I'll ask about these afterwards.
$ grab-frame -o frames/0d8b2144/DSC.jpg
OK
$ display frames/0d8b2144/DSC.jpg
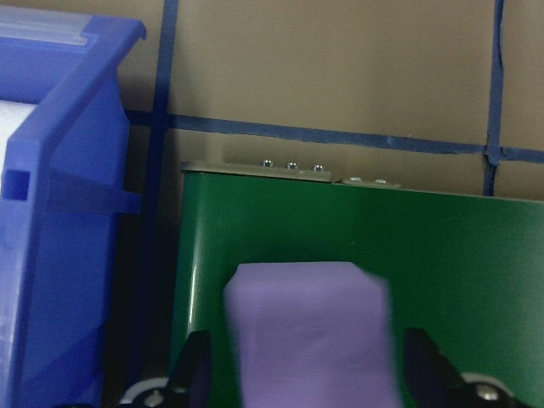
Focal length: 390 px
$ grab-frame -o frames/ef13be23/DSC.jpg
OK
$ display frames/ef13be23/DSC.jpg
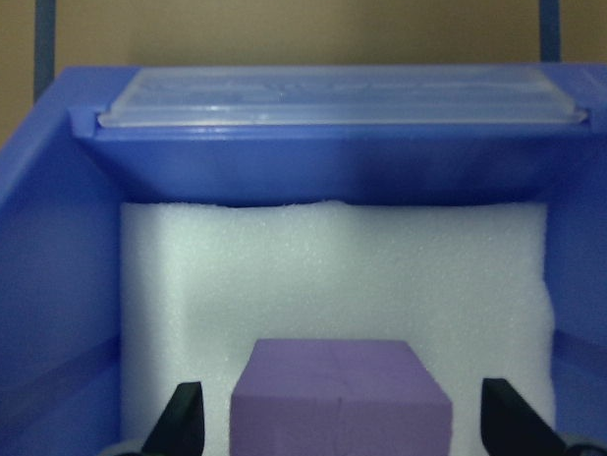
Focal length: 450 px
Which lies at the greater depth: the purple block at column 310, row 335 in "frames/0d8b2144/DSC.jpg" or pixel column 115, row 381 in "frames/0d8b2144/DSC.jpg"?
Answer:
It's pixel column 115, row 381 in "frames/0d8b2144/DSC.jpg".
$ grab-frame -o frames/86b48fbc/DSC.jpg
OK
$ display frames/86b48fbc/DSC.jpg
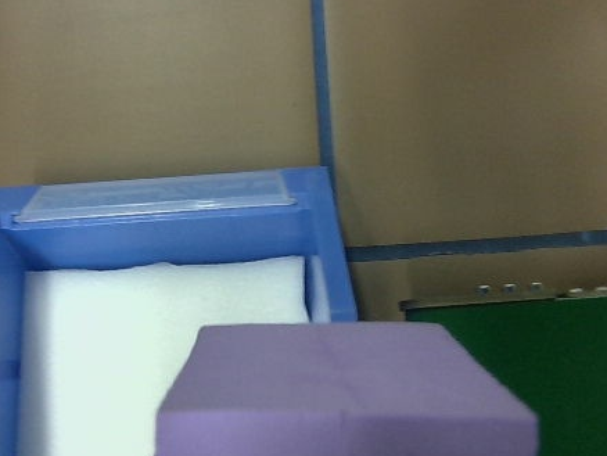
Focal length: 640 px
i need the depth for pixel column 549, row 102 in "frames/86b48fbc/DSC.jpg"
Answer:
That's 44.4 cm.
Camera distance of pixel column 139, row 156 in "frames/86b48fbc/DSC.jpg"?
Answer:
The depth is 43.1 cm.
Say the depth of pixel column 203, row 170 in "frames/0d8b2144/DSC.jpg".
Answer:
Estimated at 20.4 cm.
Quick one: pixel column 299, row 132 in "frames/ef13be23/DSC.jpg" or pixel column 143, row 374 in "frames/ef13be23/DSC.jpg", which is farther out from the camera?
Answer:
The more distant is pixel column 143, row 374 in "frames/ef13be23/DSC.jpg".
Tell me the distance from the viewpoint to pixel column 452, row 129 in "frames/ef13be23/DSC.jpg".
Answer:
About 14.8 cm.
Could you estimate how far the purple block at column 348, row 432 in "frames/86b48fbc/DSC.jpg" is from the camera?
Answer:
Maybe 10.9 cm.
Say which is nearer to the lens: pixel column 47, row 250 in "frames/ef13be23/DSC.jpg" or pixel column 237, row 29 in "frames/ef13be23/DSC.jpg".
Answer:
Pixel column 47, row 250 in "frames/ef13be23/DSC.jpg" is nearer the lens.
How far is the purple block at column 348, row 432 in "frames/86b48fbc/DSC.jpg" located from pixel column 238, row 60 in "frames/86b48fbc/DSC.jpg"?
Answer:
I get 37.3 cm.
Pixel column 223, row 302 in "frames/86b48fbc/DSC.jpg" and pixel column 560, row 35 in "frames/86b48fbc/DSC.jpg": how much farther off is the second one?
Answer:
I'd say 7.2 cm.
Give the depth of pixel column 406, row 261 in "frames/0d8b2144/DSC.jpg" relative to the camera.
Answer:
Approximately 20.8 cm.
